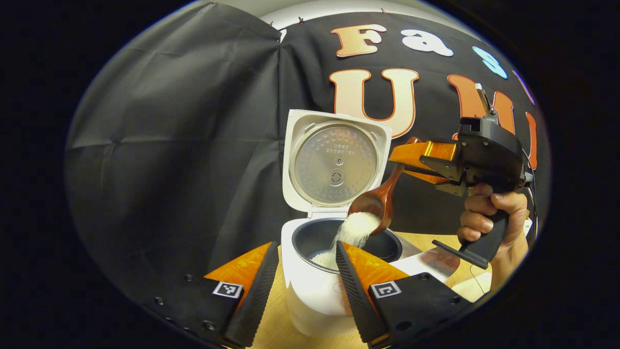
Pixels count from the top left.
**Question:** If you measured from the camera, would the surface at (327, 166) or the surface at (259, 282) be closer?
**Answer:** surface at (259, 282)

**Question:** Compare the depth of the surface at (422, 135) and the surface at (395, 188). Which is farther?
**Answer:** surface at (395, 188)

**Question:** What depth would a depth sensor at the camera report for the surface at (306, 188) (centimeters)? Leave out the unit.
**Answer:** 37.8

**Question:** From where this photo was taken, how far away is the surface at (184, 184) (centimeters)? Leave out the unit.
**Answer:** 42.4

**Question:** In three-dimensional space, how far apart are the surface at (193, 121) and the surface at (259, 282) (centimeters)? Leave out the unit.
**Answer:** 56.6

